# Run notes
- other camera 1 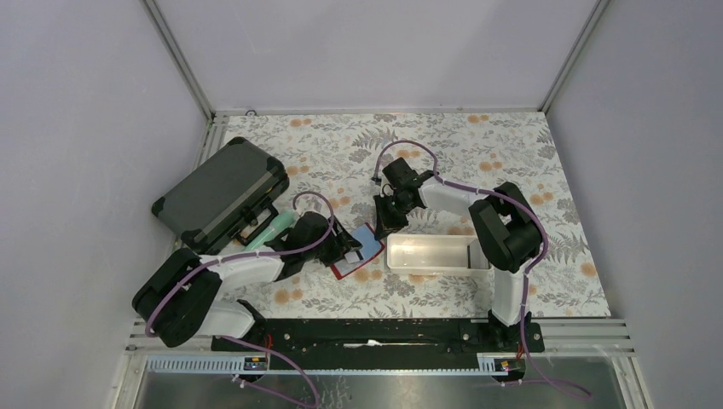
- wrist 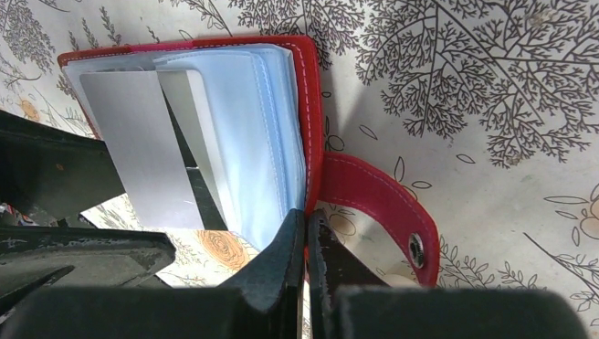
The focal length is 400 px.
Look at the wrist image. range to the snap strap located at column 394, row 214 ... 13 cm
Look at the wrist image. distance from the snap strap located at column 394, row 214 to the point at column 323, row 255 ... 5 cm
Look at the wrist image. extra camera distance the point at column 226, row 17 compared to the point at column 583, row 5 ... 6 cm
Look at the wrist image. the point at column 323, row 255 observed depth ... 10 cm
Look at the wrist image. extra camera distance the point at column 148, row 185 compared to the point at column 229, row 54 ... 6 cm
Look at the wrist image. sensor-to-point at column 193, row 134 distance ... 16 cm
